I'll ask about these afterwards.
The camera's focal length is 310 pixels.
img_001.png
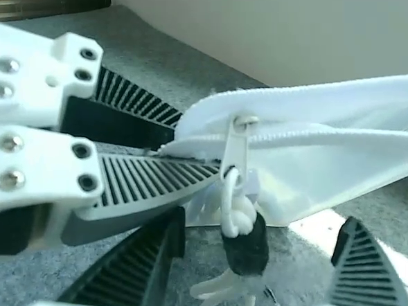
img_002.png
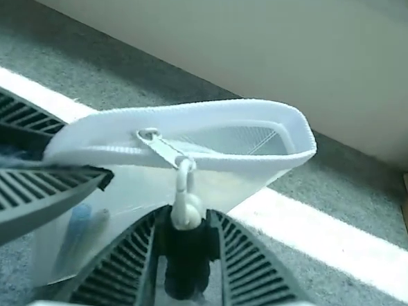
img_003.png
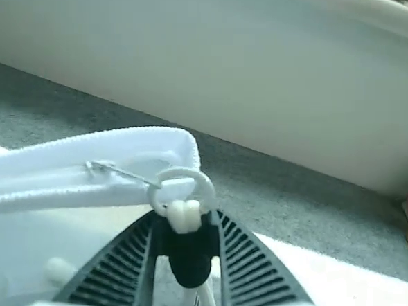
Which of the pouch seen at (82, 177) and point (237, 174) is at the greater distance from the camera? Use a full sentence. Between the pouch seen at (82, 177) and point (237, 174), the greater distance from the camera belongs to point (237, 174).
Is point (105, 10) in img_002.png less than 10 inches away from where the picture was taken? No
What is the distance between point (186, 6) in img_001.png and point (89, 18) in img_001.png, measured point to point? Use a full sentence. Point (186, 6) in img_001.png and point (89, 18) in img_001.png sit about 8.7 inches from each other.
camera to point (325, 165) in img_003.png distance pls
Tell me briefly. Point (325, 165) in img_003.png sits 20.2 inches from the camera.
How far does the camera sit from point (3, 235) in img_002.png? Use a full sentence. Relative to the camera, point (3, 235) in img_002.png sits at a depth of 3.6 inches.
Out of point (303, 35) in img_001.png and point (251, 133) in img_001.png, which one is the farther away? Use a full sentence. Given point (303, 35) in img_001.png and point (251, 133) in img_001.png, the farther one from the lens is point (303, 35) in img_001.png.
